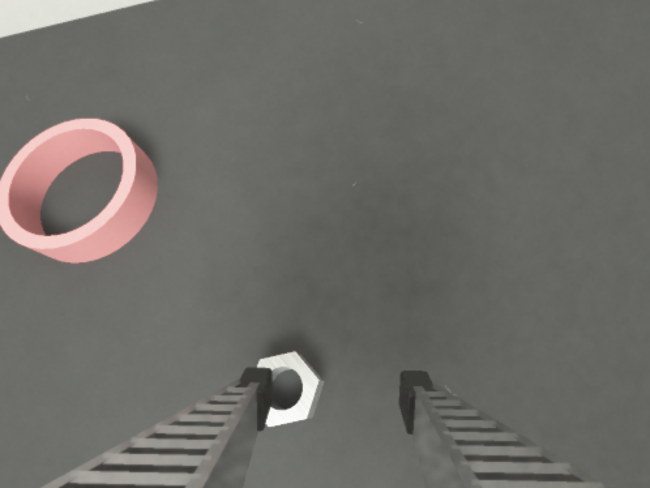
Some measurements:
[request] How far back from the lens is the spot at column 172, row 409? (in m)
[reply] 0.207m
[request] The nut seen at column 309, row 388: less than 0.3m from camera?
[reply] yes
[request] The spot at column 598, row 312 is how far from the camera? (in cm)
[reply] 19.4cm
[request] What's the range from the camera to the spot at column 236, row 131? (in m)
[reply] 0.274m
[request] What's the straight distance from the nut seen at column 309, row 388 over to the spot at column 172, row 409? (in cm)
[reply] 8.1cm
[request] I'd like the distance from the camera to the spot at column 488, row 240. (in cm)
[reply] 21.8cm
